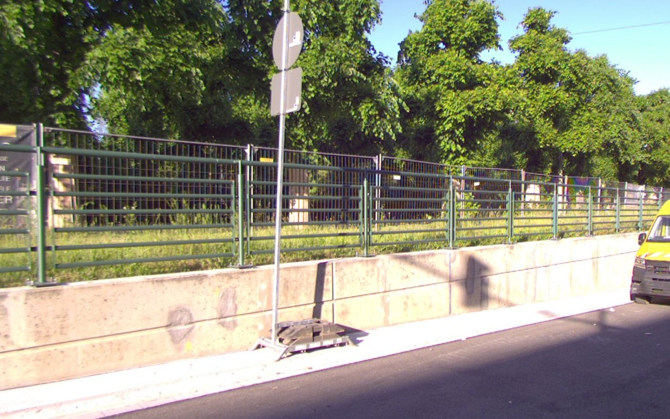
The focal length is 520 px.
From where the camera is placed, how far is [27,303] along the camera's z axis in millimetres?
4601

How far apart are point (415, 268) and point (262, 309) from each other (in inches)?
105

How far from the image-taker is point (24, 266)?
4743 mm

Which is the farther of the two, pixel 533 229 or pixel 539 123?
pixel 539 123

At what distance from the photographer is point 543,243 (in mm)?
10338

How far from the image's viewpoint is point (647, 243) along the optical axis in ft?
37.1

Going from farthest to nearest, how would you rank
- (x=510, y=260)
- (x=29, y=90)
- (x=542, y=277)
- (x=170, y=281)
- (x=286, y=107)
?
1. (x=29, y=90)
2. (x=542, y=277)
3. (x=510, y=260)
4. (x=286, y=107)
5. (x=170, y=281)

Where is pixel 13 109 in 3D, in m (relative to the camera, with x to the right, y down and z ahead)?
(-10.47, -3.12, 17.75)

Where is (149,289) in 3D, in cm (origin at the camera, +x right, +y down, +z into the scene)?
(-184, 77, 527)

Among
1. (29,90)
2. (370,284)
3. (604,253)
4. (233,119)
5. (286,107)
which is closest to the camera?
(286,107)

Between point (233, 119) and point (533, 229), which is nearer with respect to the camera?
point (533, 229)

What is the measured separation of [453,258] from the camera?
8376mm

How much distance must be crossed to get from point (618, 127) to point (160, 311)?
91.8 ft

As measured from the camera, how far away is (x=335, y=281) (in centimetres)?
679

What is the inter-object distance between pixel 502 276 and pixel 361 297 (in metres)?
3.52

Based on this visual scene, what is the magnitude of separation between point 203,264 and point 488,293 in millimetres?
5092

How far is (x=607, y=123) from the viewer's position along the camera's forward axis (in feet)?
80.7

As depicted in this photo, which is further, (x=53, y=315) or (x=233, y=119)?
(x=233, y=119)

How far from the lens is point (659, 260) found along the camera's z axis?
1060 cm

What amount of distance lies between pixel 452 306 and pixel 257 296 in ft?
12.3

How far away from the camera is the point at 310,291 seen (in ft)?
21.4

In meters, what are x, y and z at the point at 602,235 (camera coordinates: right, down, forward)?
(6.59, 0.61, 12.25)

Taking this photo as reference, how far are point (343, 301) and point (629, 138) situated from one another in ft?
90.8
